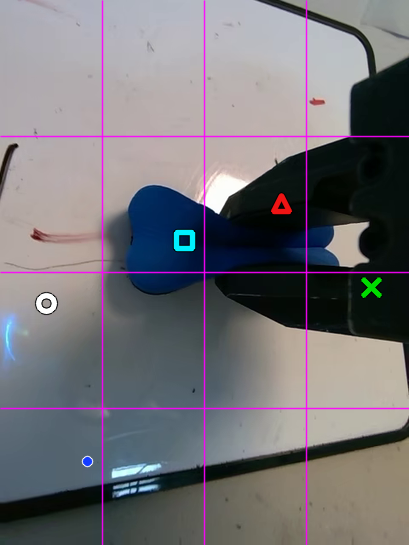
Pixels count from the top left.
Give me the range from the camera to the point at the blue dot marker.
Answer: Roughly 0.093 meters.
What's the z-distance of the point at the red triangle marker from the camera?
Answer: Roughly 0.086 meters.
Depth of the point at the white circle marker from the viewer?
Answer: Roughly 0.097 meters.
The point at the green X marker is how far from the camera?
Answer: Roughly 0.060 meters.
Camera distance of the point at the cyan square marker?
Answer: Roughly 0.103 meters.
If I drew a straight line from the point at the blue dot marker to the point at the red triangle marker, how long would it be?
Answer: Roughly 0.088 meters.
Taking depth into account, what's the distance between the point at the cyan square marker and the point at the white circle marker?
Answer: Roughly 0.044 meters.
